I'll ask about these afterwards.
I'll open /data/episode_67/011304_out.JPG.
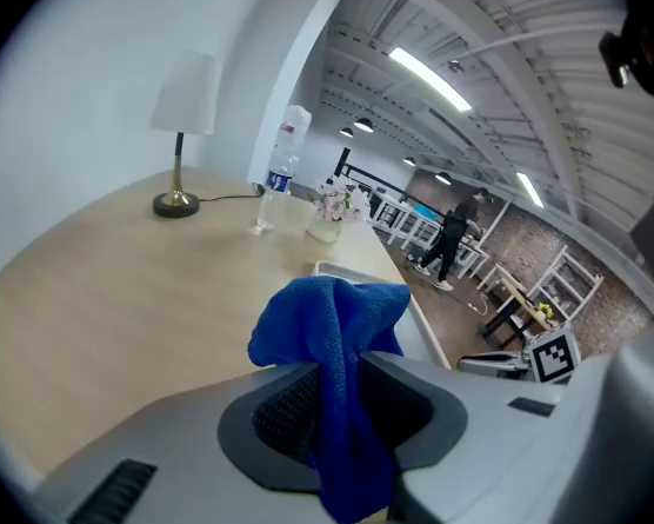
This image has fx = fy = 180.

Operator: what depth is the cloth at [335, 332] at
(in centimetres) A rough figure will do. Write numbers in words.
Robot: ten centimetres
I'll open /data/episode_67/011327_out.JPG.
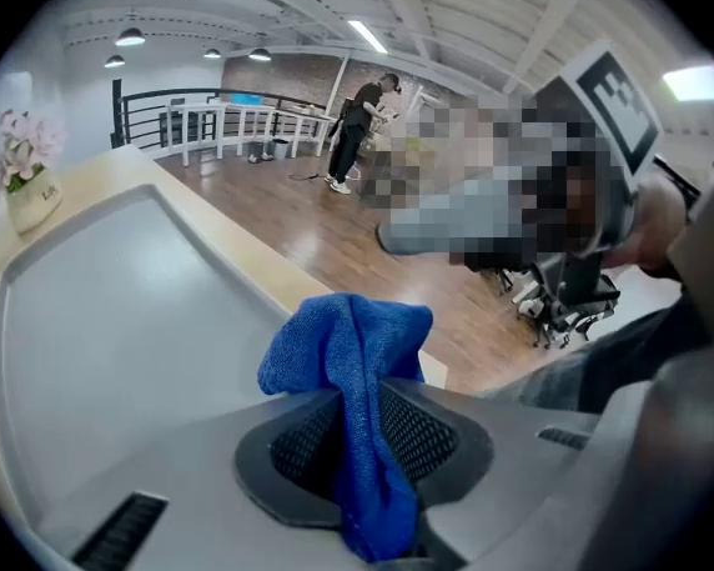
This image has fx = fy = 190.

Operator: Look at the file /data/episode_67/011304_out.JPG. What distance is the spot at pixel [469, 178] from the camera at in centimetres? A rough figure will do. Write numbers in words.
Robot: four hundred twenty-three centimetres
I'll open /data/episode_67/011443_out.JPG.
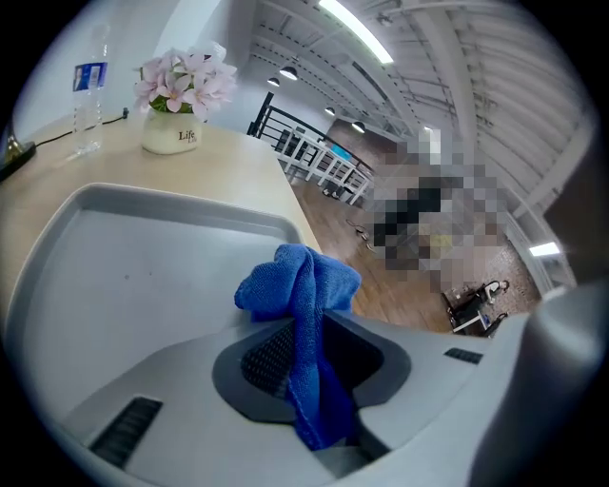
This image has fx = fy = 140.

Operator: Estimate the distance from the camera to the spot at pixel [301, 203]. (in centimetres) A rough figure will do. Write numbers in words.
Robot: two hundred seven centimetres
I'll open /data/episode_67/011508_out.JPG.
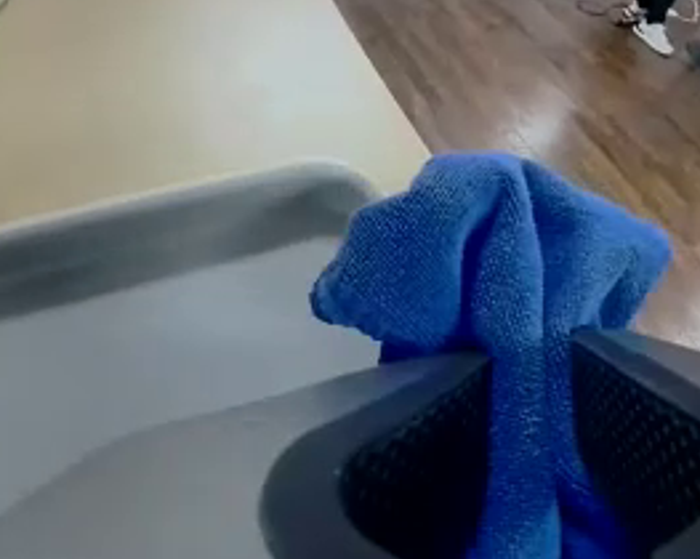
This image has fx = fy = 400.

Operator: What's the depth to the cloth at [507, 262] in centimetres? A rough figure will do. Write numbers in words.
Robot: ten centimetres
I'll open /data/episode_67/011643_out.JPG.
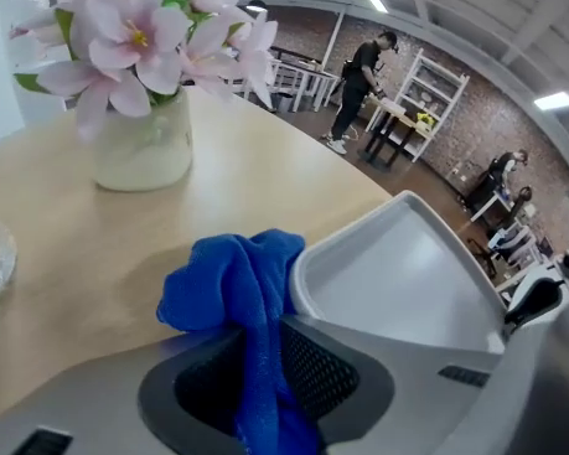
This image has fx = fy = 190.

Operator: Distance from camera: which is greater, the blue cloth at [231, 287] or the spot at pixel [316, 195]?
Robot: the spot at pixel [316, 195]
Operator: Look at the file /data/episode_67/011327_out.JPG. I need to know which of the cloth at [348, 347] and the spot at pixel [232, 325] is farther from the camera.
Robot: the spot at pixel [232, 325]
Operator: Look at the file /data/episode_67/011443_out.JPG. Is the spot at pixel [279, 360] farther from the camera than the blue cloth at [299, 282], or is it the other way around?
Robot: the blue cloth at [299, 282]
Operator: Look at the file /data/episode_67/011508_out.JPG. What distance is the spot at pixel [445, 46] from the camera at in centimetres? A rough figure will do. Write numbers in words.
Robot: one hundred thirty-eight centimetres
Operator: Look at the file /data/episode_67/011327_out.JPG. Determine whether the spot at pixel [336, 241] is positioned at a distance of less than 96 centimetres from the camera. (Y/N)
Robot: N
